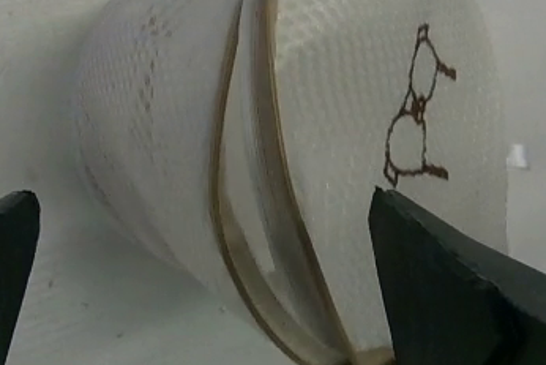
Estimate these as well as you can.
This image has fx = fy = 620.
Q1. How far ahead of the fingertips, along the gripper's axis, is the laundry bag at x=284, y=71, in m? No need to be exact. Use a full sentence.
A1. Along the tool axis, the laundry bag at x=284, y=71 sits beyond the tool tip by 0.03m.

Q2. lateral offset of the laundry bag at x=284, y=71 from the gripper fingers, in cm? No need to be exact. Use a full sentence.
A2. Relative to the jaws, the side-to-side position of the laundry bag at x=284, y=71 is 2cm right.

